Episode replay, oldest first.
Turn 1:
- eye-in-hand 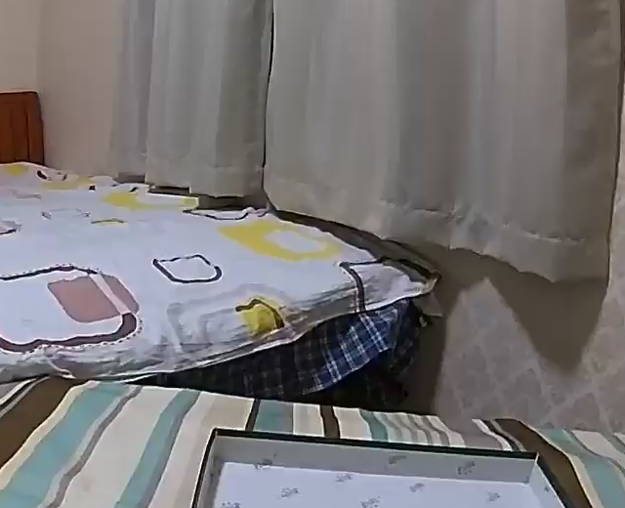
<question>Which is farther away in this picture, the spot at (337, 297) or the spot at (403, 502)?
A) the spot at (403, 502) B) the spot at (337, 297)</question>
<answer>B</answer>
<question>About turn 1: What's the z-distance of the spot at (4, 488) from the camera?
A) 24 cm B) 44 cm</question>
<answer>B</answer>
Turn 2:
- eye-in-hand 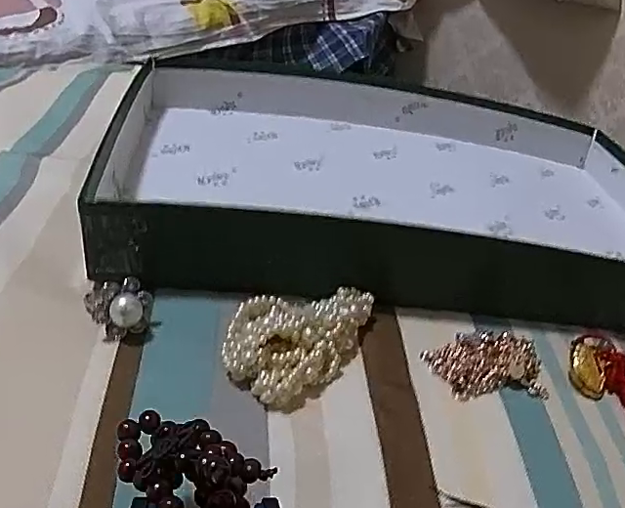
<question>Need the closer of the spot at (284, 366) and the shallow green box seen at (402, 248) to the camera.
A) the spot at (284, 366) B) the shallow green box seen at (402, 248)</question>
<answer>A</answer>
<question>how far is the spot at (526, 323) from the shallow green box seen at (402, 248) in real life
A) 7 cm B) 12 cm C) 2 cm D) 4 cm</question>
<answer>A</answer>
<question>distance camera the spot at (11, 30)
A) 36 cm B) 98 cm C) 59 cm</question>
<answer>C</answer>
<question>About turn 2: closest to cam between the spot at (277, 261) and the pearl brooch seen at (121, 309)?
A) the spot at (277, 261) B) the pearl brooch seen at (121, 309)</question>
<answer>B</answer>
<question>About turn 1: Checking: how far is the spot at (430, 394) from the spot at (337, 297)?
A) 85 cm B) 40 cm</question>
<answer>B</answer>
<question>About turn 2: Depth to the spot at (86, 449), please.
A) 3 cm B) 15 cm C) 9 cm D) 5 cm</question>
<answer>B</answer>
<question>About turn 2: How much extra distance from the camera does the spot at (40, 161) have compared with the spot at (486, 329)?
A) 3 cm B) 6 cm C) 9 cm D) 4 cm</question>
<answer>B</answer>
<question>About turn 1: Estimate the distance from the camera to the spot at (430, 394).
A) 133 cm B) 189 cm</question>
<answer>A</answer>
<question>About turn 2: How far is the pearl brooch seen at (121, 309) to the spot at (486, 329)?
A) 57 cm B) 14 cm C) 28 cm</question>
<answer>B</answer>
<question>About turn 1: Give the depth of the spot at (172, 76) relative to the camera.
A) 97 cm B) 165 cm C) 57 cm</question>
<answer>B</answer>
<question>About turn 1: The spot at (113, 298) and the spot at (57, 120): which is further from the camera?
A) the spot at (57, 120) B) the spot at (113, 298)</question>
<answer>A</answer>
